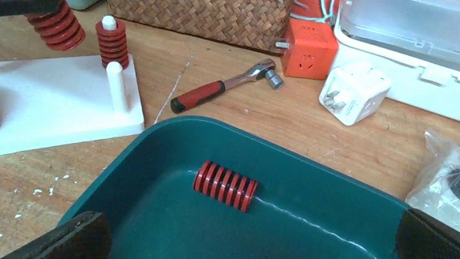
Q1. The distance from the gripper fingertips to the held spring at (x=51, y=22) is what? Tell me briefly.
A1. 20.5 cm.

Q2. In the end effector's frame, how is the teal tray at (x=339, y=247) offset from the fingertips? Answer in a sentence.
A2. The hand-frame displacement from the fingertips to the teal tray at (x=339, y=247) is 7.5 cm right, 14.6 cm down and 11.7 cm forward.

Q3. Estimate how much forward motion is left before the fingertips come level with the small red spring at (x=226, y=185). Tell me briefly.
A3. Roughly 13.5 cm ahead of the tips.

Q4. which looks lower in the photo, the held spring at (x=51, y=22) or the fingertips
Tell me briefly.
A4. The fingertips are lower in the photo.

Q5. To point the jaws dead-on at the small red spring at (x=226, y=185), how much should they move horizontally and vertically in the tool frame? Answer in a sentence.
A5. The gripper should go 2.3 cm left and 9.5 cm down.

